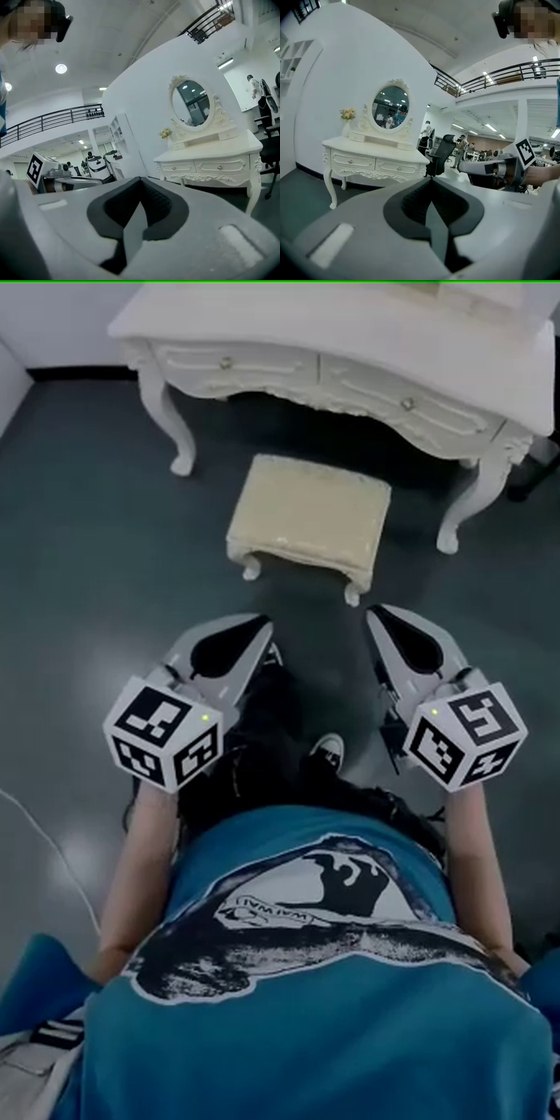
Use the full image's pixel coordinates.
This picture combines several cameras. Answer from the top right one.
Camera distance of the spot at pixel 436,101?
About 124.9 in from the camera.
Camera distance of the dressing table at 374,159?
About 25.1 in from the camera.
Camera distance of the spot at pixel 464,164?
About 6.2 in from the camera.
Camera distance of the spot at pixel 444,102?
About 119.2 in from the camera.
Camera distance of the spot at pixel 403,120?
About 40.9 in from the camera.
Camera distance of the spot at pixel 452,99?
About 116.0 in from the camera.
